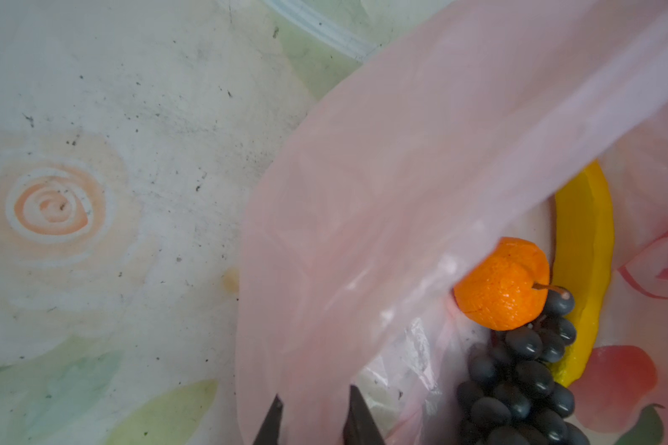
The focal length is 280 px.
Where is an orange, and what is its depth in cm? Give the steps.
Position in the image: (499, 301)
Endpoints: (475, 321), (543, 253)
Span in the image = √((543 − 475)² + (321 − 253)²) = 96 px
Real span ≈ 5.4 cm
Distance from the camera = focal length × real span / span in the image = 280 × 5.4 / 96 = 15.8 cm
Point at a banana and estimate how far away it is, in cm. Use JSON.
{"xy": [583, 246], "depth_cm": 20.7}
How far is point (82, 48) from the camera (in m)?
0.140
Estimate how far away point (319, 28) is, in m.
0.190
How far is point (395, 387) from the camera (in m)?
0.165
